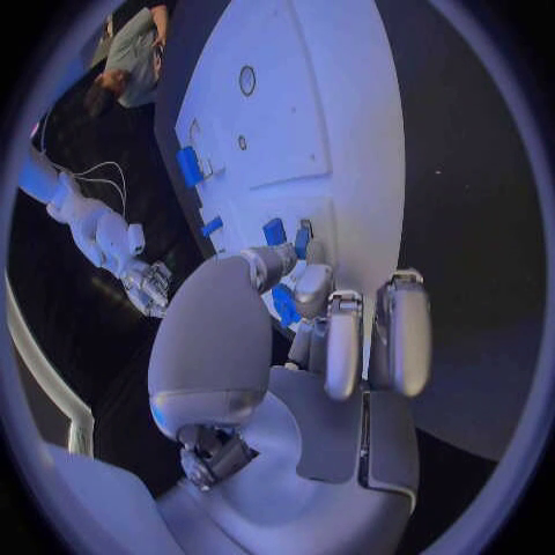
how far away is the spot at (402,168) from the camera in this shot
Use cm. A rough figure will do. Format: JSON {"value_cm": 7}
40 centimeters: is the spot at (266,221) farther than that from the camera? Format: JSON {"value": false}
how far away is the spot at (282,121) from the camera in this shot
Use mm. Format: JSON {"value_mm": 98}
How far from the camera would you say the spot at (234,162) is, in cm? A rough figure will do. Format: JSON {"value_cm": 16}
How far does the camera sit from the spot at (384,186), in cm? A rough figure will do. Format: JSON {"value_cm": 8}
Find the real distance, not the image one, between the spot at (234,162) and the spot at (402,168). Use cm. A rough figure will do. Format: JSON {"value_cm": 17}
